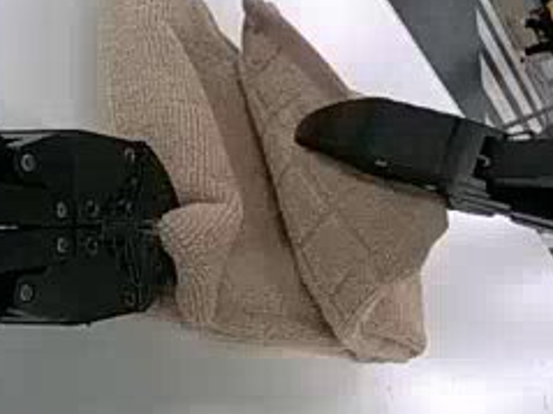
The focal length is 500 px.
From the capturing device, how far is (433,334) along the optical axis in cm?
41.1

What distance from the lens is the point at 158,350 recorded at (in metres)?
0.222

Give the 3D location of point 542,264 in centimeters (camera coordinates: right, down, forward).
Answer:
(42.1, 9.1, 74.1)

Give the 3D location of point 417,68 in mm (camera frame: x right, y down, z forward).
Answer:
(165, -162, 575)

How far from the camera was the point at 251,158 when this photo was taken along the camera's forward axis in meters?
0.255

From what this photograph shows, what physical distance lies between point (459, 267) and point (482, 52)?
495.9 centimetres

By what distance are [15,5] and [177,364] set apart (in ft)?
0.553

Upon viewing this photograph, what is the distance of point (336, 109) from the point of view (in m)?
0.219

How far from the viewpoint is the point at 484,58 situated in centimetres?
482.3

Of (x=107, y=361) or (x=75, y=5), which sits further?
(x=75, y=5)

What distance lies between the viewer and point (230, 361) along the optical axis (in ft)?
0.815

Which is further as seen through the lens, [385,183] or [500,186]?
[385,183]

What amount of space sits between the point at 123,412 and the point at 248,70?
0.167m

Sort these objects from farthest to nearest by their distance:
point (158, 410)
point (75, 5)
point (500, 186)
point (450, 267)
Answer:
point (450, 267)
point (75, 5)
point (158, 410)
point (500, 186)

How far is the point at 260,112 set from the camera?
0.256 m

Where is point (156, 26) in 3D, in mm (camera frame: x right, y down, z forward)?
(-52, -80, 234)

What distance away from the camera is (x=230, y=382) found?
0.799 feet

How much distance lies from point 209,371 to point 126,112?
0.122 meters

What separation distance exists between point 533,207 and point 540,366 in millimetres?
508

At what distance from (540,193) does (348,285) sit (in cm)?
9.1

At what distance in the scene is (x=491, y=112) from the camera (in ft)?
14.217

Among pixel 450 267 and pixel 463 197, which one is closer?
pixel 463 197

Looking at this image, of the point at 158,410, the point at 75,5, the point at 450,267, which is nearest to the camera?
the point at 158,410
